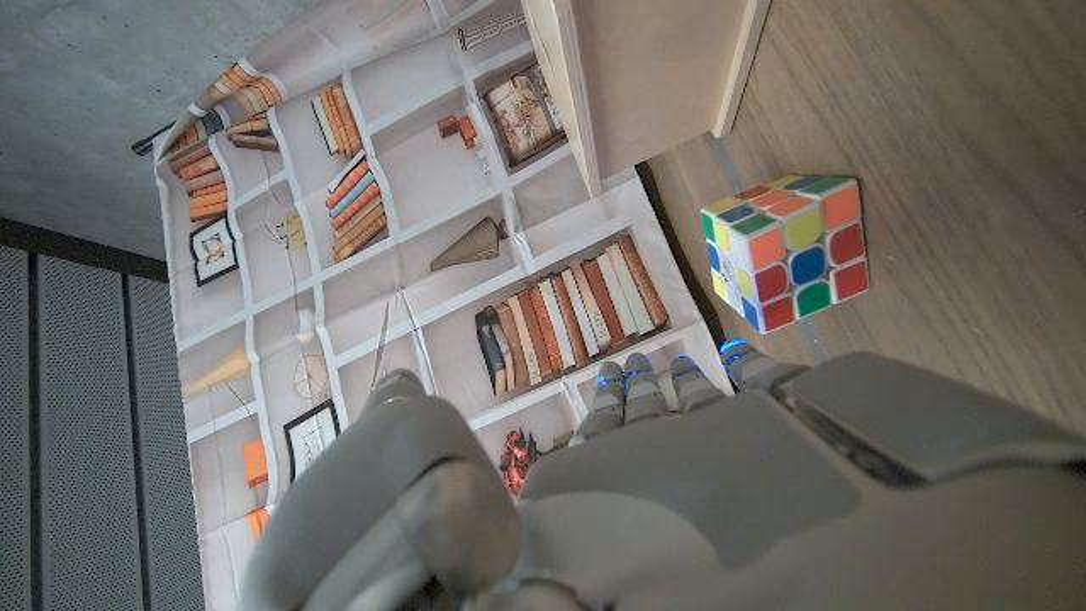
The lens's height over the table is 134 millimetres.
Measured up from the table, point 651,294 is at 63 millimetres.
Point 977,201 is 0 millimetres above the table.
